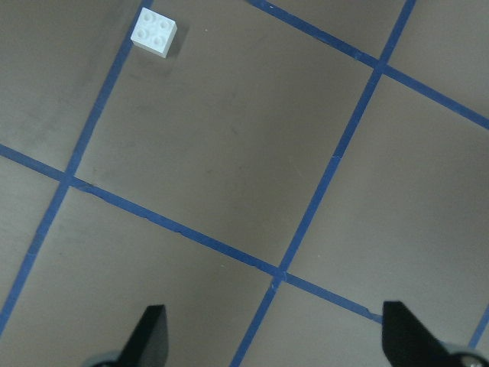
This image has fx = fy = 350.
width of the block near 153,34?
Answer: About 3.6 cm
